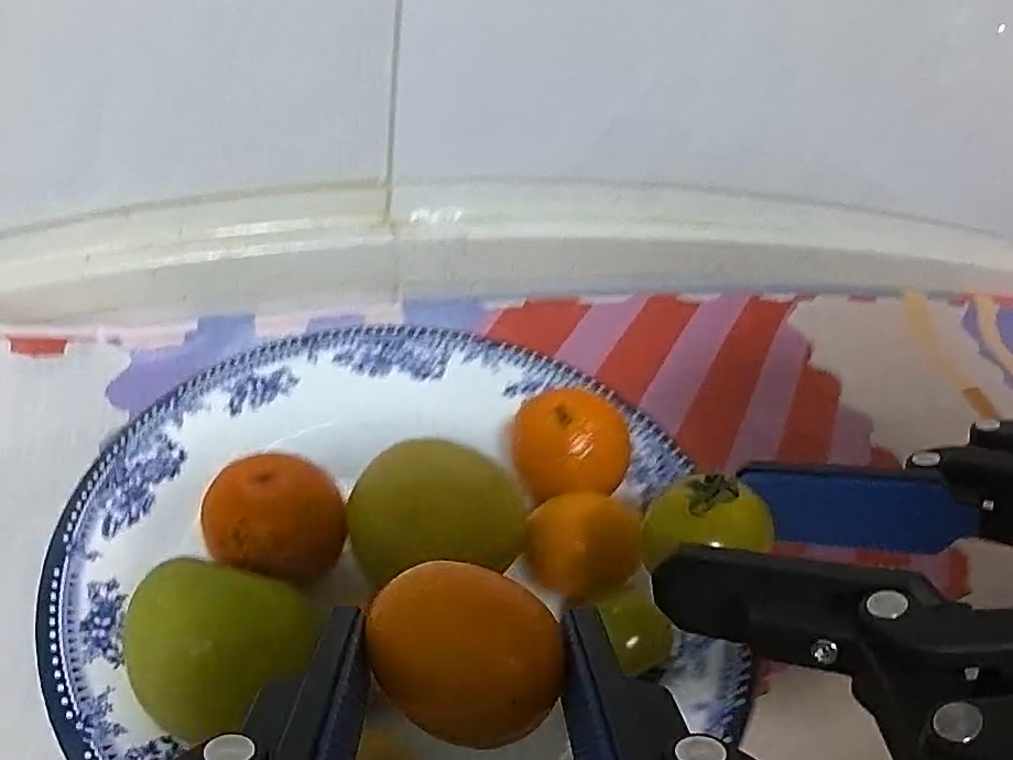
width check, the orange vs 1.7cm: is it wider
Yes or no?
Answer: Yes.
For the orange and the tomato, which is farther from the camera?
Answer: The tomato, I'd say.
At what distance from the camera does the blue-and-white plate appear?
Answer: The depth is 20.0cm.
